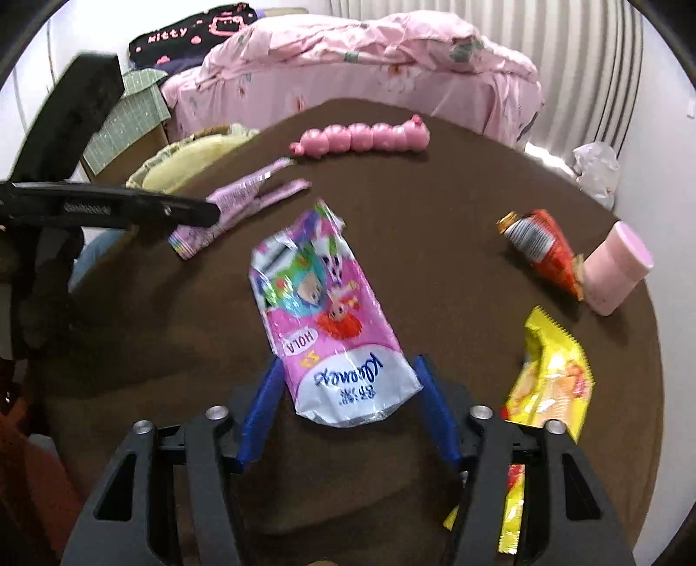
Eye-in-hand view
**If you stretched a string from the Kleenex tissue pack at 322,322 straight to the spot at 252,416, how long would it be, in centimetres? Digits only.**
6.2

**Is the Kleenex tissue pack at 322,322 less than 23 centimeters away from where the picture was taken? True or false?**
true

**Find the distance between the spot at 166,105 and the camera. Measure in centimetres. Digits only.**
100.7

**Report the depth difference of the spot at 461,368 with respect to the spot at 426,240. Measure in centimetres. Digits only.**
-5.3

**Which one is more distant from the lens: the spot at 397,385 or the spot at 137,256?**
spot at 137,256

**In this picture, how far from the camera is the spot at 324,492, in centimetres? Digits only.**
9.3

